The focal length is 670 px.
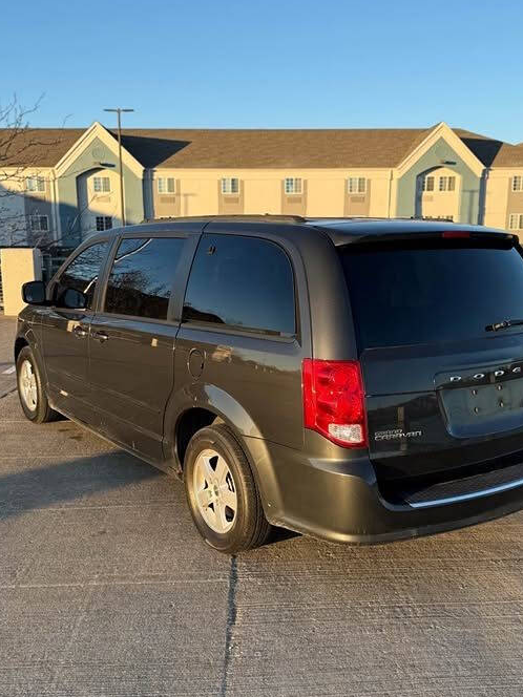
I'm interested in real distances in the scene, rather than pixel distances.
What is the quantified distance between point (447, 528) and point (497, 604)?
0.49 m

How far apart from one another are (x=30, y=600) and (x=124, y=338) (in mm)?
1807

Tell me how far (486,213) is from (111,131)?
2958cm

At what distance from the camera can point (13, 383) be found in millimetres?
8144

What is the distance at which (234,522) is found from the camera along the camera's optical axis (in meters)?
3.52

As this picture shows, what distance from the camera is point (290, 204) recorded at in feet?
168

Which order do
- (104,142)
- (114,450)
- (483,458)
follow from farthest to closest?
(104,142)
(114,450)
(483,458)

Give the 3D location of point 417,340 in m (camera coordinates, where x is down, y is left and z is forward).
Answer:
(-0.04, -0.72, 3.07)

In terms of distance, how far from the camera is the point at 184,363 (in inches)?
151

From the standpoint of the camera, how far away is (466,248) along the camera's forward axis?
3436 mm

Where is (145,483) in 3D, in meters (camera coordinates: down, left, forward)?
(0.97, 0.83, 4.78)

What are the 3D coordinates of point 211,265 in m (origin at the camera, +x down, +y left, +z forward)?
(-0.47, 0.28, 3.83)

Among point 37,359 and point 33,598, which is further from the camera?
point 37,359

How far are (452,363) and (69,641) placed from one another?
6.95ft

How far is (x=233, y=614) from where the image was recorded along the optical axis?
122 inches

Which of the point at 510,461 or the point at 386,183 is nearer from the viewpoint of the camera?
the point at 510,461

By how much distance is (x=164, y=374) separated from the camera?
4.03 m

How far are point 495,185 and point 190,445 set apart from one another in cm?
5373

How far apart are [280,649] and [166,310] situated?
2109 mm

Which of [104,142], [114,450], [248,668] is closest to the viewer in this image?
[248,668]

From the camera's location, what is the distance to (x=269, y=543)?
3657 mm

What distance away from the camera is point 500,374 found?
128 inches
